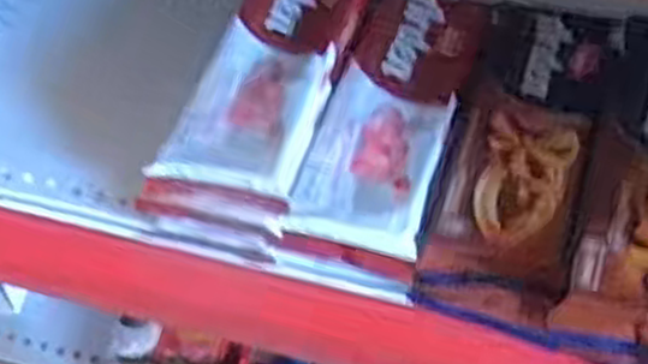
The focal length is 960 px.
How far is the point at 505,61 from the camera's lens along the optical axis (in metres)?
0.47

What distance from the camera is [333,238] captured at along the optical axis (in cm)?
40.8

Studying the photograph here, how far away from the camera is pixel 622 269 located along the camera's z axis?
359 millimetres

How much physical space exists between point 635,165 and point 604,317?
0.241 ft

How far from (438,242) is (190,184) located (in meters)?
0.11

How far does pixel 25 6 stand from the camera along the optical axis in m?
0.56

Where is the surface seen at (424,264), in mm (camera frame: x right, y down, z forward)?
(42, 35, 400)

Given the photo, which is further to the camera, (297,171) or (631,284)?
(297,171)

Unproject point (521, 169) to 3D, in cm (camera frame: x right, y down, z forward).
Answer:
(8.7, -0.5, 41.6)

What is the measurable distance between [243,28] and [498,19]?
0.429 feet

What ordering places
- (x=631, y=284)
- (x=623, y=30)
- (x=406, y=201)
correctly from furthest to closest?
(x=623, y=30)
(x=406, y=201)
(x=631, y=284)

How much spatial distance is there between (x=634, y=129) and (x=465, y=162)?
0.07 metres

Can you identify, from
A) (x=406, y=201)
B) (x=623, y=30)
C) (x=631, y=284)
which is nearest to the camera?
(x=631, y=284)

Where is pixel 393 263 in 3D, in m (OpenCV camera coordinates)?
(0.030, 0.035, 0.405)

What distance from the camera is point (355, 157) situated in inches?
16.87

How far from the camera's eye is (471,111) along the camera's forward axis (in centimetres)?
44.6

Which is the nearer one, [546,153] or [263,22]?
[546,153]

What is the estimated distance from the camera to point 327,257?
1.359 feet

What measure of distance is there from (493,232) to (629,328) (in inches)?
2.81

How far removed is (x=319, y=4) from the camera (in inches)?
19.11

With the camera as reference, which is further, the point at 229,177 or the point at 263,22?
the point at 263,22

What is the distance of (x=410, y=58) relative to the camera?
0.47m

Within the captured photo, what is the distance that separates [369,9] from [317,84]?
72 mm
